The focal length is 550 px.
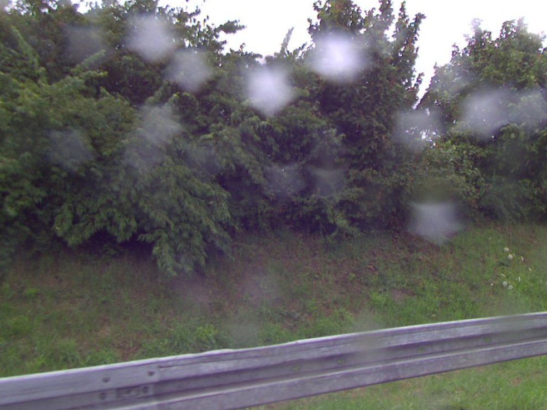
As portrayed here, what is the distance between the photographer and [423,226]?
10220 millimetres

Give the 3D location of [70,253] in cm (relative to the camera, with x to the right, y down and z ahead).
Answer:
(-249, 57, 672)

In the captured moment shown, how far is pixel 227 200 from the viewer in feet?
26.2

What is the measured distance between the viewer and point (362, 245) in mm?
8837

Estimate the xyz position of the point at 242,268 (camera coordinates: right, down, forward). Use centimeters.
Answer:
(-42, 83, 748)

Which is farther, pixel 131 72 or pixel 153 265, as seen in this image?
pixel 131 72

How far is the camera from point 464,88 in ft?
38.0

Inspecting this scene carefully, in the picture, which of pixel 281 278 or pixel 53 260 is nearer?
pixel 53 260

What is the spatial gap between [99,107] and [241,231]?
2859 mm

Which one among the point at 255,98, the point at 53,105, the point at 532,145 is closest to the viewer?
the point at 53,105

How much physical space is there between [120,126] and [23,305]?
229cm

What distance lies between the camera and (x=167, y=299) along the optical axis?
6489 mm

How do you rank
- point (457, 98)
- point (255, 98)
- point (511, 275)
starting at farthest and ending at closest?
point (457, 98) → point (511, 275) → point (255, 98)

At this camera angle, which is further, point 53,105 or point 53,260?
point 53,260

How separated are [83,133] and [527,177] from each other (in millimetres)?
9271

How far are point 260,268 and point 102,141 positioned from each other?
8.68ft

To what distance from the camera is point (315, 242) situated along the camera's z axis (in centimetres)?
849

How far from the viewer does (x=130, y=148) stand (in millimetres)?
6449

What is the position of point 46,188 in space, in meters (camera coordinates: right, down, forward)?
(-2.69, -0.18, 6.53)

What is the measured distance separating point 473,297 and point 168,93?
5.40 metres

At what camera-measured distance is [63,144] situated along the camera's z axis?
636cm

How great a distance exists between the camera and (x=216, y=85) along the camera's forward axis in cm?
806

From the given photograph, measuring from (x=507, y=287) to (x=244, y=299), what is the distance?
465cm
